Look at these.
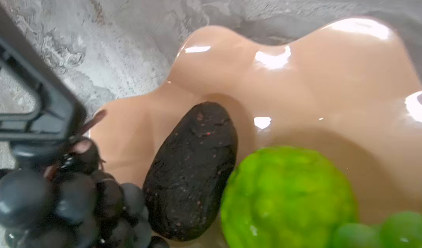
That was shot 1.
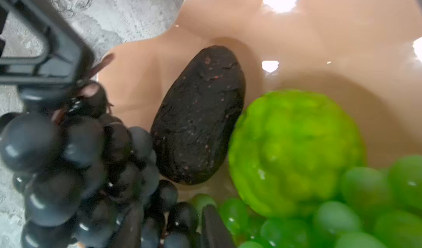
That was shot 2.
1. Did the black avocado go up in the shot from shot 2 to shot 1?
no
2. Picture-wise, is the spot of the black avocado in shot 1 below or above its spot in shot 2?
below
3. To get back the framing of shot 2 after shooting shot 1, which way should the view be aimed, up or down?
down
